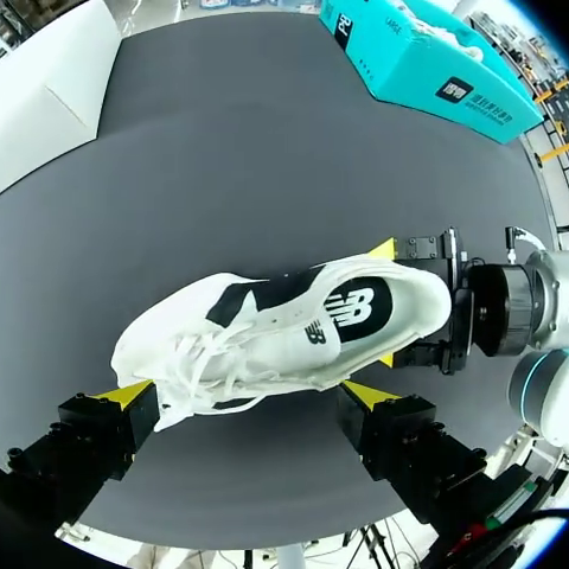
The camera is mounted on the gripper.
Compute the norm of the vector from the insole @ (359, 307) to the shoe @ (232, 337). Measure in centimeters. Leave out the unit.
11.8
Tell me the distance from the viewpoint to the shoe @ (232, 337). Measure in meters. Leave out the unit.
0.176
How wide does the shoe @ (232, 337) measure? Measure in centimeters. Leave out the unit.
8.6
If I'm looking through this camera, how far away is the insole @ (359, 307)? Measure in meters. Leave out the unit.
0.210
